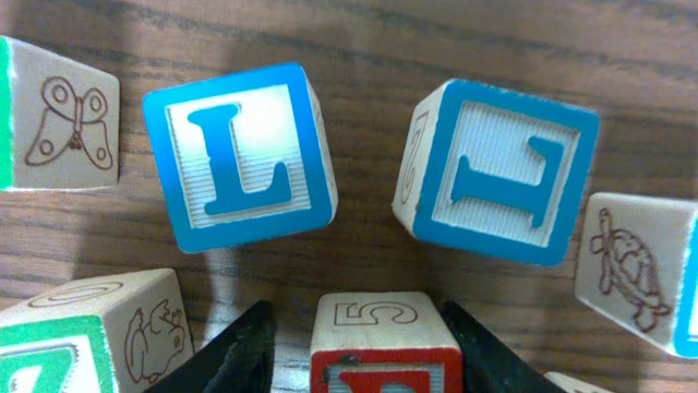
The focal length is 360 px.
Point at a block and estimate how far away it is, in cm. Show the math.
Location: (497, 156)
Edges: (475, 252), (513, 92)
Span in pixels = √((513 - 475)² + (252 - 92)²) = 164 px
Actual span ≈ 3.0 cm
Depth = focal length × actual span / span in pixels = 360 × 3.0 / 164 = 6.6 cm
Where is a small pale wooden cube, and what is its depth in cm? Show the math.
Location: (638, 255)
Edges: (636, 195), (636, 334)
Span in pixels = 334 - 195 = 139 px
Actual span ≈ 3.1 cm
Depth = focal length × actual span / span in pixels = 360 × 3.1 / 139 = 8.0 cm
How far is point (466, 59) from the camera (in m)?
0.093
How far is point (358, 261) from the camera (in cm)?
9.7
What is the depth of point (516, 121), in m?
0.065
